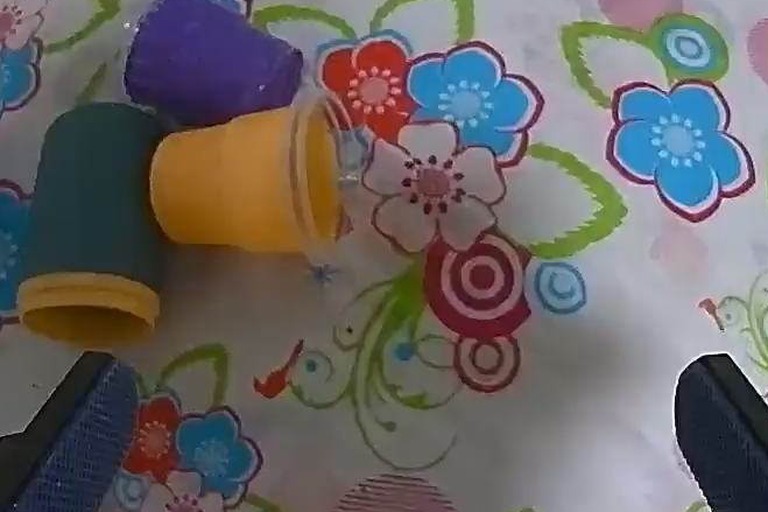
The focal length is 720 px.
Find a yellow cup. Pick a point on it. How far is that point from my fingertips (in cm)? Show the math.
Where the fingertips would meet: at (411, 362), depth: about 12.9 cm
Yellow cup: at (258, 180), depth: about 28.9 cm
Forward = object depth - fingertip depth = 28.9 - 12.9 = 16.0 cm
Right of the fingertips: about -6.1 cm
Down from the fingertips: about -3.0 cm
Total distance = sqrt(forward^2 + right^2 + down^2) = sqrt(16.0^2 + (-6.1)^2 + (-3.0)^2) = 17.4 cm
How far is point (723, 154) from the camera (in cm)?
35.3
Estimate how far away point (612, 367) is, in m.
0.30
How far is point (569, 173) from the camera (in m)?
0.35
